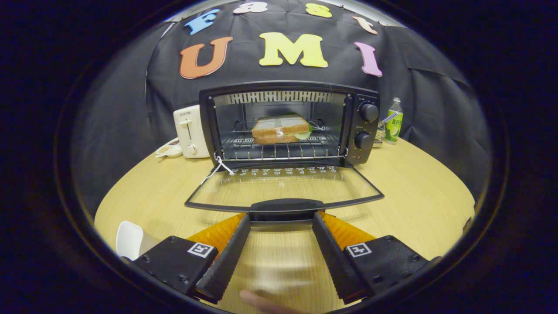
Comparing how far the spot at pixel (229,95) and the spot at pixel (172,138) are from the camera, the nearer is the spot at pixel (229,95).
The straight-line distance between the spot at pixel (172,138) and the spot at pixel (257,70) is sixty-seven centimetres.
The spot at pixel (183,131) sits thirty-one centimetres from the camera.
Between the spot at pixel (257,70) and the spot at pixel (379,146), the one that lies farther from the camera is the spot at pixel (257,70).
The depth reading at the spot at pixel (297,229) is sixteen centimetres.
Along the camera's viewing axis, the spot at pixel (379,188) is twenty-two centimetres out.
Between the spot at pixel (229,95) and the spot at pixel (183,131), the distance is twenty-one centimetres.
